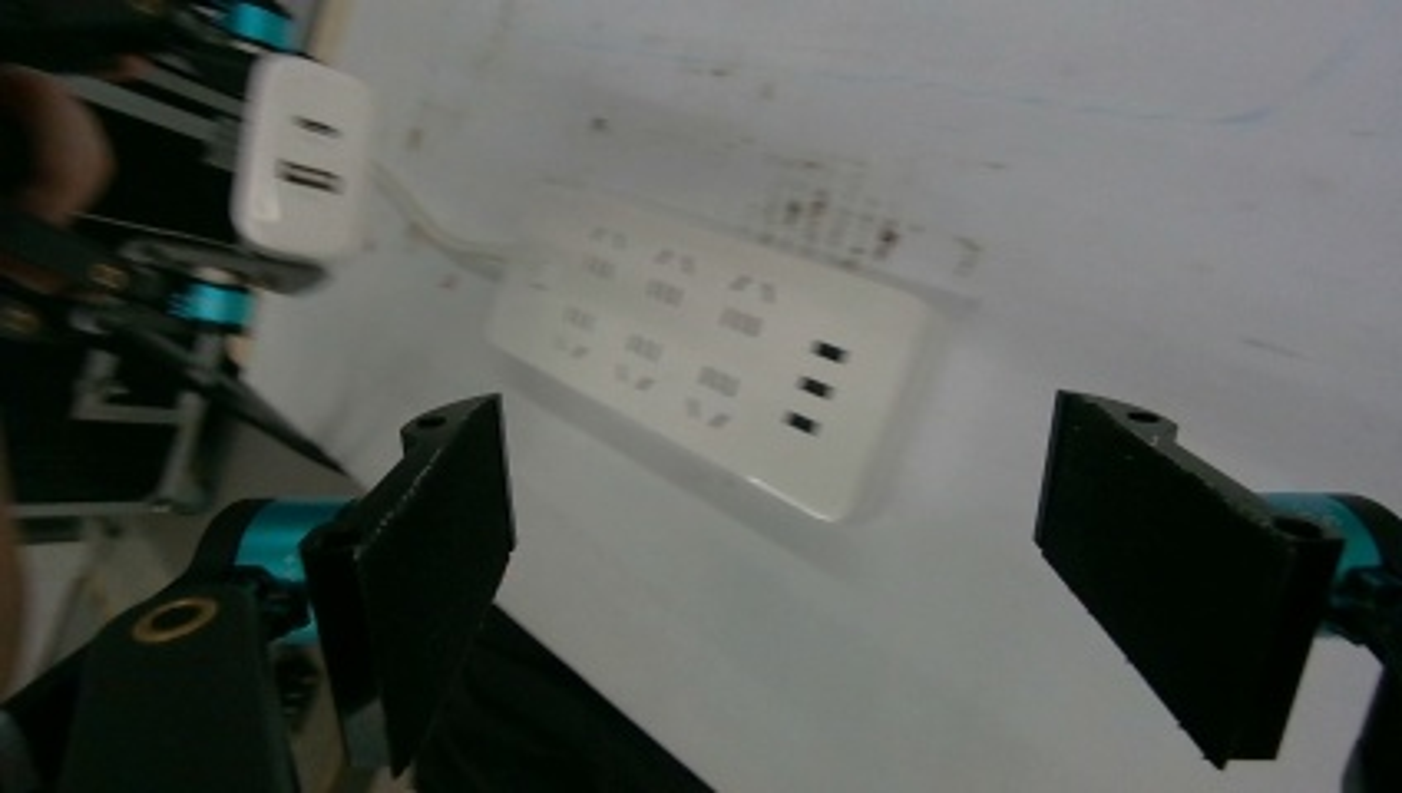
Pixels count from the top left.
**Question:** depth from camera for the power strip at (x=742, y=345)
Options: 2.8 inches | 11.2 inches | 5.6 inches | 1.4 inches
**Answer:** 11.2 inches

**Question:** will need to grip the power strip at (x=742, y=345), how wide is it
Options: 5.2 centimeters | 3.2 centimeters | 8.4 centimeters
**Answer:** 8.4 centimeters

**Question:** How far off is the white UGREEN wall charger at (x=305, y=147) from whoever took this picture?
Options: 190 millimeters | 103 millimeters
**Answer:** 190 millimeters

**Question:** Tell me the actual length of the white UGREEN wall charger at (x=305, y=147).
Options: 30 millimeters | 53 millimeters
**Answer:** 53 millimeters

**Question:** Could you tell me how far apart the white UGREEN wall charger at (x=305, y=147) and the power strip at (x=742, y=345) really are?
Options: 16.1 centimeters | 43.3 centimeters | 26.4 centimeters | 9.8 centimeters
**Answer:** 16.1 centimeters

